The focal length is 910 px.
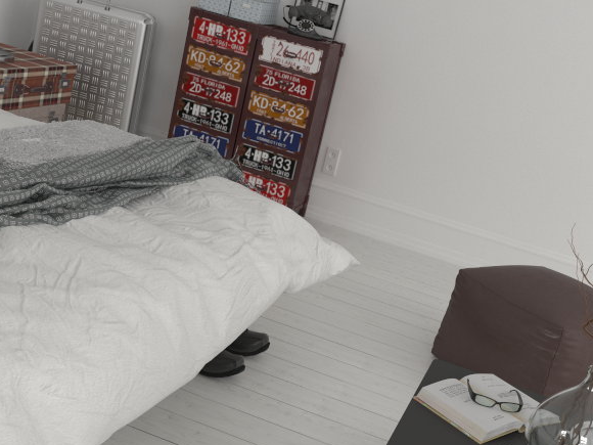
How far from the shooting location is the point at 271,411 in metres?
2.73

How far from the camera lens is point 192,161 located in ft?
9.96

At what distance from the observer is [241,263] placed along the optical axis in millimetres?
2526

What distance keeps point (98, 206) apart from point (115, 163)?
413 mm

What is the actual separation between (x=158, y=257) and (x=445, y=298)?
210 centimetres

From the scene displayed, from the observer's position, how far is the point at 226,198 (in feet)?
9.41

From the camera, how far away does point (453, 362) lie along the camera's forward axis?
328 cm

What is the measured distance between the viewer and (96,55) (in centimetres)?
480

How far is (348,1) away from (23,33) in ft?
6.17

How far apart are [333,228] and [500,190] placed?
886mm

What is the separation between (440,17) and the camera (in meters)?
4.46

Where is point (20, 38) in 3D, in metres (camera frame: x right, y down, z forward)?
(-1.54, -1.03, 5.16)

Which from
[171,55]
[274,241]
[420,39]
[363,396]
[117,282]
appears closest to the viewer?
[117,282]

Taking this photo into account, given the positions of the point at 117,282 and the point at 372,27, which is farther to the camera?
the point at 372,27

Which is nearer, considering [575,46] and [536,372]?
[536,372]

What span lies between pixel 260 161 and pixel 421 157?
83 cm

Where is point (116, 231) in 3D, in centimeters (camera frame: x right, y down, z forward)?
(-47, 2, 240)

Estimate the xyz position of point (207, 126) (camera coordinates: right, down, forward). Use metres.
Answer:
(-0.46, -0.49, 4.68)

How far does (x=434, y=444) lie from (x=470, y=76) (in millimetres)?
2728

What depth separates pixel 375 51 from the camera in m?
4.60

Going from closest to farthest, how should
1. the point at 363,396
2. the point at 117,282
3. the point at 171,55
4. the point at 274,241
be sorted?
the point at 117,282
the point at 274,241
the point at 363,396
the point at 171,55

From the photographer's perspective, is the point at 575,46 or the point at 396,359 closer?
the point at 396,359

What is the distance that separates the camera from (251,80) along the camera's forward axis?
4.55m
